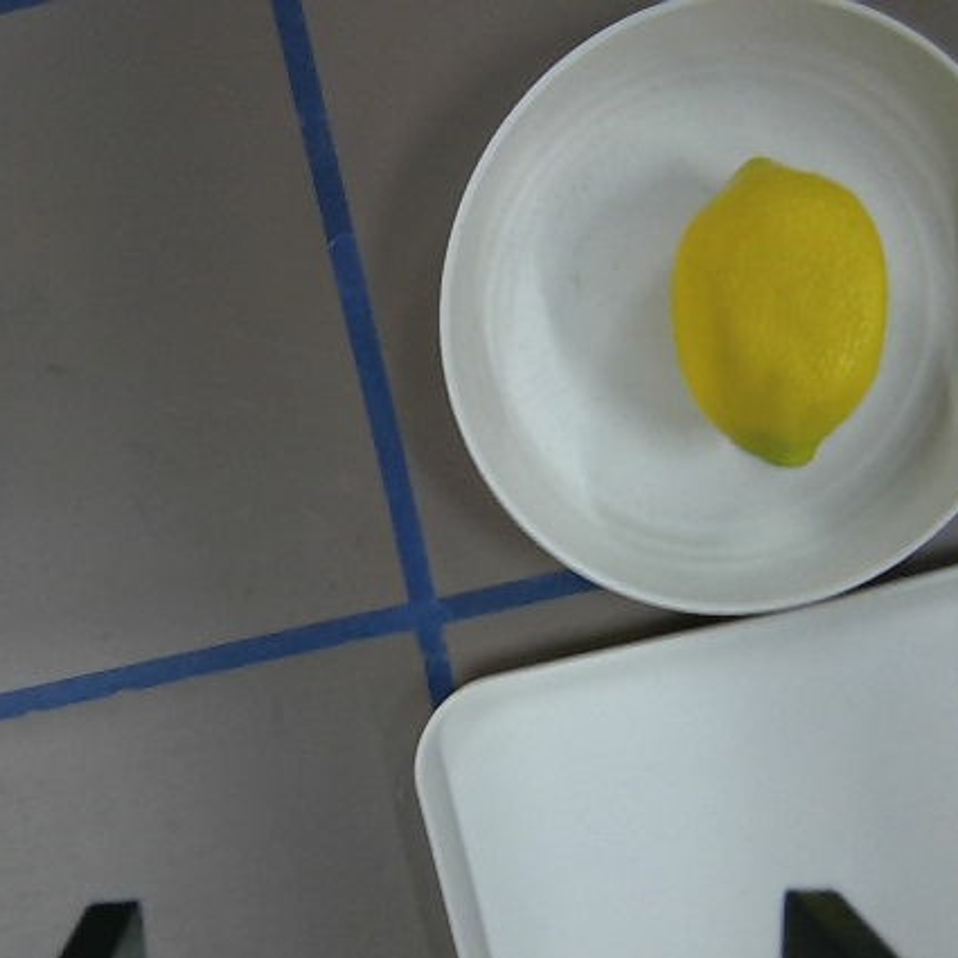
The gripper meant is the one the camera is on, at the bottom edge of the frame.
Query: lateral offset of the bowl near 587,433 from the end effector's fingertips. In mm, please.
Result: About 61mm right.
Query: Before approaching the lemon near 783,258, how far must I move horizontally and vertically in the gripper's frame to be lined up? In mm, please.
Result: Go 104mm right and 123mm up.
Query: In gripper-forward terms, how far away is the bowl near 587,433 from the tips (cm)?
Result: Still 21.7cm.
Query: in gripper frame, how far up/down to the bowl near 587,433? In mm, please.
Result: Shift 72mm up.
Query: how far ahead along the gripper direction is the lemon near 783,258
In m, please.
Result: It's 0.158m.
